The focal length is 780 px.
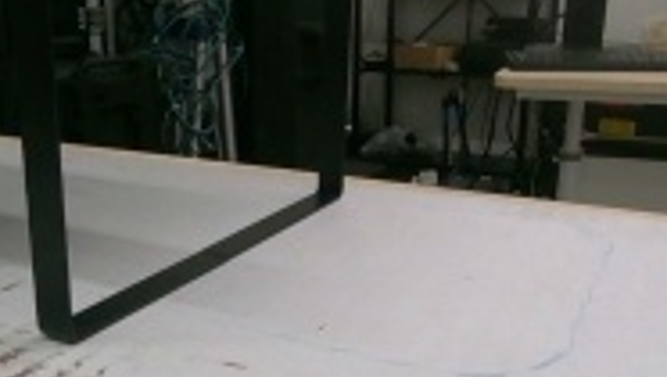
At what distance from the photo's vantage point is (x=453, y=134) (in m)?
2.979

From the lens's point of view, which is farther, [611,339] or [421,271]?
[421,271]

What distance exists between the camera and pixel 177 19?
2092 millimetres

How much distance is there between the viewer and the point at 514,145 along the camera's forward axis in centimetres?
280.8

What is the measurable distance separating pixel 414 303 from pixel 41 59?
154 millimetres

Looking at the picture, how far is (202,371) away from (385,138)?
10.087 ft

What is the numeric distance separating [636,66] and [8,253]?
46.15 inches

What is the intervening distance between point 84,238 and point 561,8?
2796mm

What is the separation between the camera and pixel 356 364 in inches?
9.45

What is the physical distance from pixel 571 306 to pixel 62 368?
0.587ft

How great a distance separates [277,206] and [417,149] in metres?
2.763

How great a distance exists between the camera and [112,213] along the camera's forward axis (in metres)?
0.397

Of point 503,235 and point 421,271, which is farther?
point 503,235

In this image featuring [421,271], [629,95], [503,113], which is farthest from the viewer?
[503,113]

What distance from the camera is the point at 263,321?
10.56 inches

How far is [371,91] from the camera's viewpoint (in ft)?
11.022

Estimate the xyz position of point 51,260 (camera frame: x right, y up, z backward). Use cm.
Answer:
(-8.9, -2.3, -23.9)

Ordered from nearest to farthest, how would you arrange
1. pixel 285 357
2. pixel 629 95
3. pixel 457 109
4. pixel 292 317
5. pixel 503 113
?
pixel 285 357
pixel 292 317
pixel 629 95
pixel 457 109
pixel 503 113

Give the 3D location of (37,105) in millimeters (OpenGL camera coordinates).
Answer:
(-87, 24, -226)

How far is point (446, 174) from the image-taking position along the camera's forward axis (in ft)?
9.615

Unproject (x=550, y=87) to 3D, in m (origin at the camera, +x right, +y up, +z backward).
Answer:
(0.329, 0.151, -1.247)

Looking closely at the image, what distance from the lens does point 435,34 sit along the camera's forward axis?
10.871 feet
